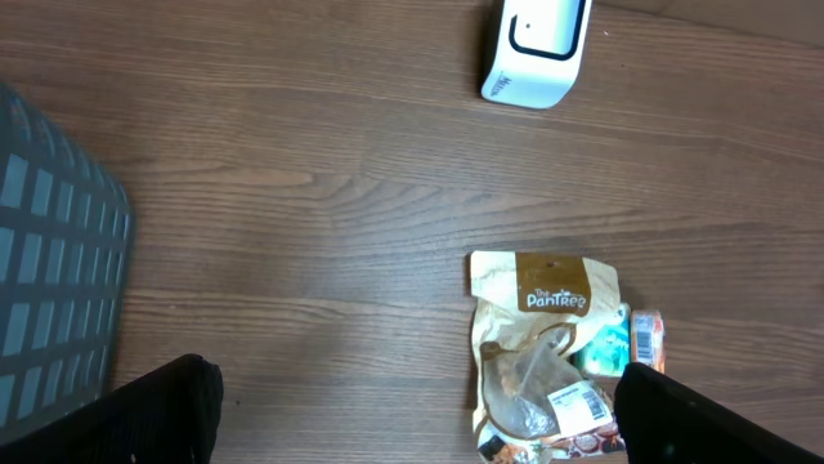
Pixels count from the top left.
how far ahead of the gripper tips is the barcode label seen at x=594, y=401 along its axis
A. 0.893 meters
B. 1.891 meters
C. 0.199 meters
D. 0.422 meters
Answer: C
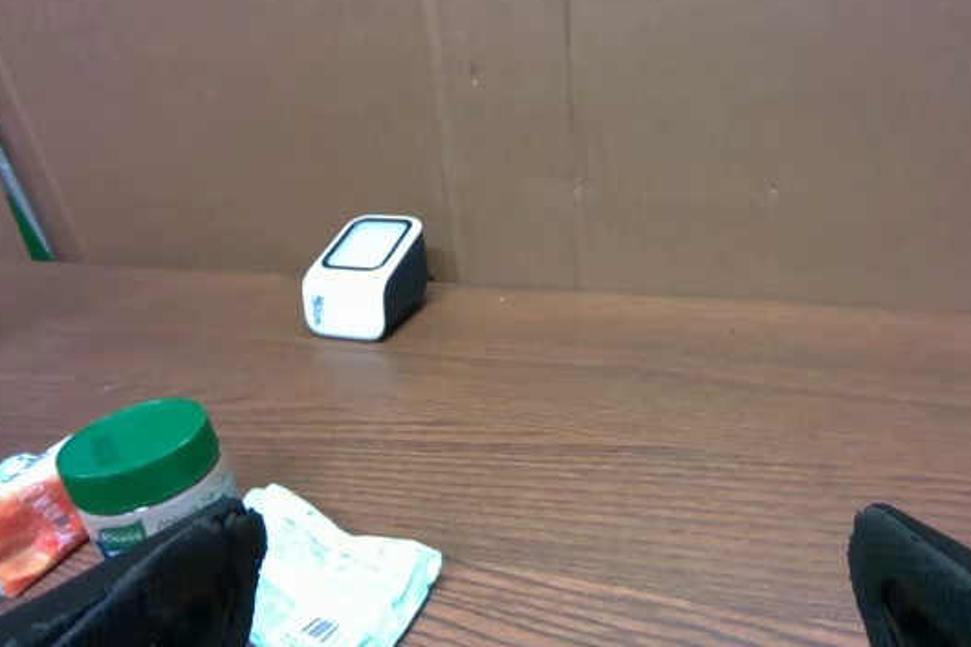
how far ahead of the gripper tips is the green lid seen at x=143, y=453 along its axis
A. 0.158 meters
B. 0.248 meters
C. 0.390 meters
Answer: A
